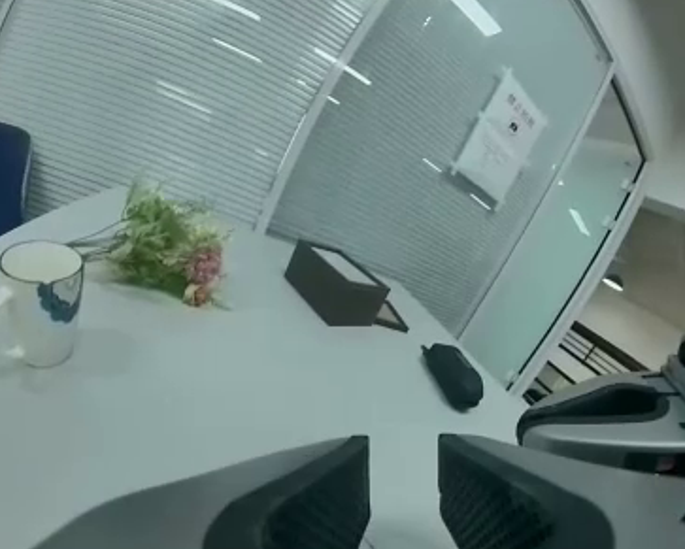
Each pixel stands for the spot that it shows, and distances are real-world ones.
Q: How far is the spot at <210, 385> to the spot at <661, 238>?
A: 205.8 inches
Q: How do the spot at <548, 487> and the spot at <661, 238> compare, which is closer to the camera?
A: The spot at <548, 487>
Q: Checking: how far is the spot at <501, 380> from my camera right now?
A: 73.7 inches
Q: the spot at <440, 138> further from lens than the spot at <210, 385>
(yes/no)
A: Yes
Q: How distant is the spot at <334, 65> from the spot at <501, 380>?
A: 87.0 inches
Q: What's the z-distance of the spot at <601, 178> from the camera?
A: 55.3 inches
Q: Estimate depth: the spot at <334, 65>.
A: 31.1 inches
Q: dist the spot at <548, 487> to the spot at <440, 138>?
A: 44.6 inches
